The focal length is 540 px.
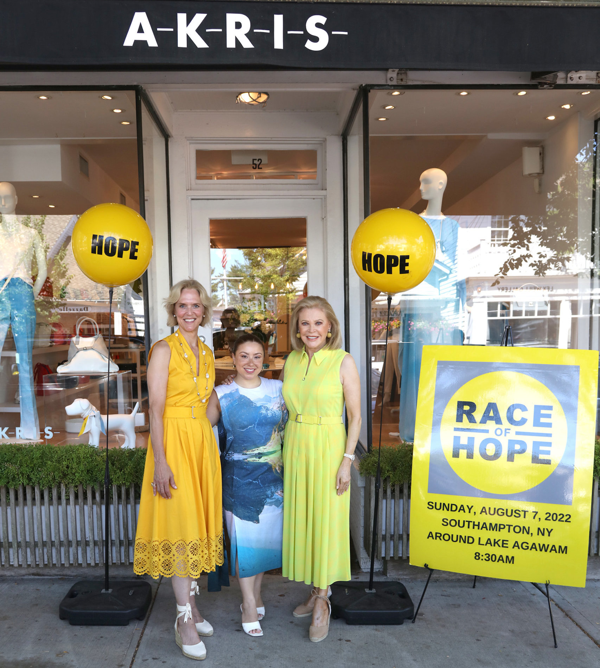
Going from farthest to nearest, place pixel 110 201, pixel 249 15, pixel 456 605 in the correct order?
pixel 110 201 → pixel 456 605 → pixel 249 15

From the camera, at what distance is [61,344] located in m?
3.83

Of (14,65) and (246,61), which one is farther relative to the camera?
(14,65)

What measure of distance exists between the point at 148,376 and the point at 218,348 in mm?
1980

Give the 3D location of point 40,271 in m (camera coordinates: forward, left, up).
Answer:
(3.81, 1.82, 0.43)

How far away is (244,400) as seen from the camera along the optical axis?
247 centimetres

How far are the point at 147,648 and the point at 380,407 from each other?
6.42 ft

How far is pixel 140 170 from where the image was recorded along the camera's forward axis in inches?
142

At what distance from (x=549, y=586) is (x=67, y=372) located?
130 inches

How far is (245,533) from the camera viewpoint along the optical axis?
97.7 inches

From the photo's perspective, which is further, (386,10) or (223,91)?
(223,91)

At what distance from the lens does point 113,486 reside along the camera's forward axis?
9.84 feet

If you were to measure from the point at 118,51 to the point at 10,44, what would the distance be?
0.44 meters

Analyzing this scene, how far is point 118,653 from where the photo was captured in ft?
7.66

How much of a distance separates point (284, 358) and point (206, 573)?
1570mm

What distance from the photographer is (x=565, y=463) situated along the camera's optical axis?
8.17 feet

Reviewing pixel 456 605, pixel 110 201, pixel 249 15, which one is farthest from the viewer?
pixel 110 201

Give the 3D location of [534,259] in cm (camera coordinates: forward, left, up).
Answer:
(389, -168, 53)

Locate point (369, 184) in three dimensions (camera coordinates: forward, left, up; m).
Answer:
(3.55, -0.45, 0.97)

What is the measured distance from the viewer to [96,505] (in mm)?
2971

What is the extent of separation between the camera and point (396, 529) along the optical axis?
299cm

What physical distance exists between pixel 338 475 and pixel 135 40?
81.0 inches

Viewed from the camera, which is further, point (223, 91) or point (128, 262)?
point (223, 91)
